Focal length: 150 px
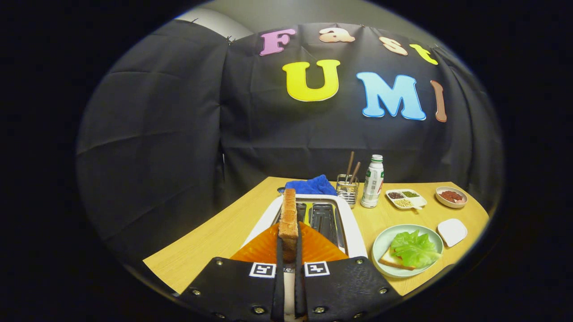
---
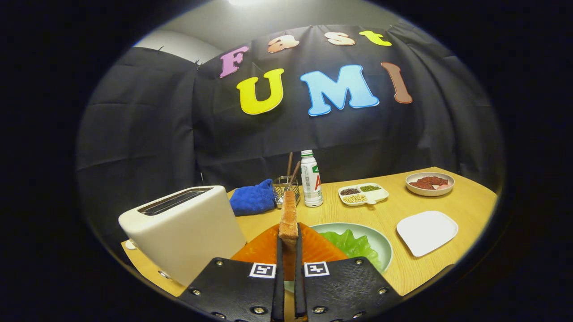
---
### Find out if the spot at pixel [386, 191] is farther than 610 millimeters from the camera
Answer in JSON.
{"estimate": false}

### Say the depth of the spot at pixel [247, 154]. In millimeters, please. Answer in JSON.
{"estimate_mm": 849}

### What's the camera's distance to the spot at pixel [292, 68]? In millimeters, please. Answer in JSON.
{"estimate_mm": 677}

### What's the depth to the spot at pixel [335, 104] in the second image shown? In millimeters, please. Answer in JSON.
{"estimate_mm": 642}

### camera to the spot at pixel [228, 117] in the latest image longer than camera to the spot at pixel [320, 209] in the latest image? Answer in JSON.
{"estimate": true}

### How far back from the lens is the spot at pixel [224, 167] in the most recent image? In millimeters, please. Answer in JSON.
{"estimate_mm": 919}

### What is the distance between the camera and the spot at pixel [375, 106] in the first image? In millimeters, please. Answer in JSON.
{"estimate_mm": 590}

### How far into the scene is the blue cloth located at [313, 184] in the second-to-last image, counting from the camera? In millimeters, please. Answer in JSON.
{"estimate_mm": 541}

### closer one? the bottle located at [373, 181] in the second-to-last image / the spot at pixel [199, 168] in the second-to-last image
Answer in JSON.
{"estimate": "bottle located at [373, 181] in the second-to-last image"}

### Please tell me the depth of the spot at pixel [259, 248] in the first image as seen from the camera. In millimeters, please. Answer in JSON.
{"estimate_mm": 88}

